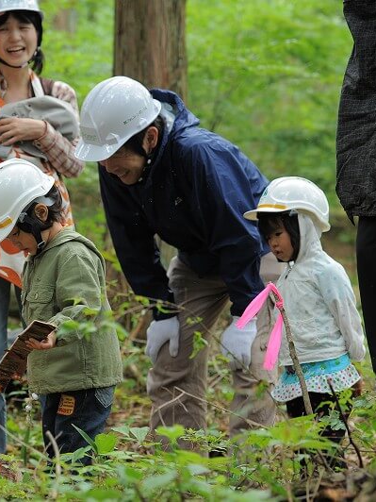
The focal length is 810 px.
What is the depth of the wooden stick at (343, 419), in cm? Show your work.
Opposite edges: (331, 380), (333, 467)
True span: about 26.8 cm
Span in pixels = sqrt((333 - 331)^2 + (467 - 380)^2) = 87 px
Distance from the camera = focal length * true span / span in pixels = 810 * 26.8 / 87 = 249.5 cm
